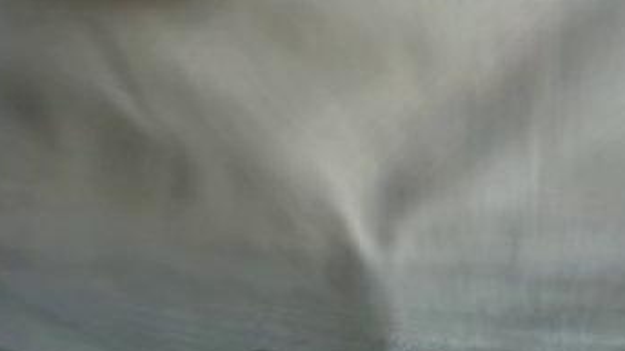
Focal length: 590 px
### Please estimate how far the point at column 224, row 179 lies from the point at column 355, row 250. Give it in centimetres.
Somewhere around 4.5 centimetres.

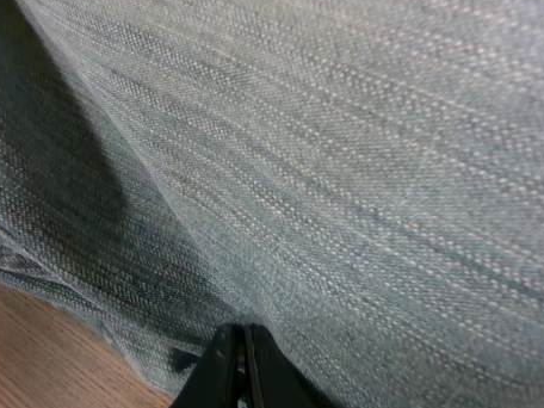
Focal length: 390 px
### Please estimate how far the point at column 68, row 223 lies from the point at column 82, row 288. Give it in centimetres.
Somewhere around 2.3 centimetres.

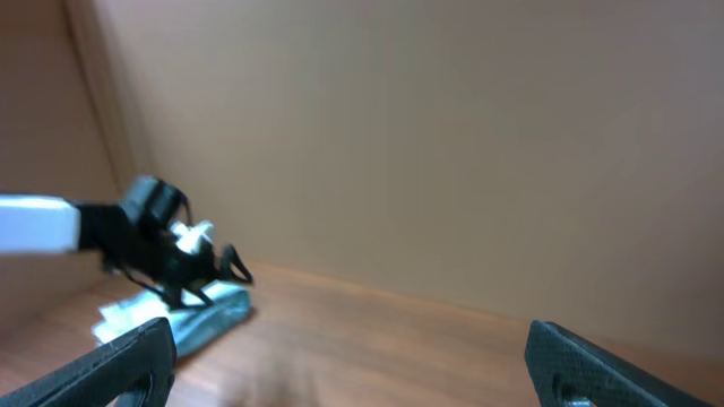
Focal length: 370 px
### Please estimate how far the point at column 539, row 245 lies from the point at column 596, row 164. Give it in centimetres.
Somewhere around 17.2 centimetres.

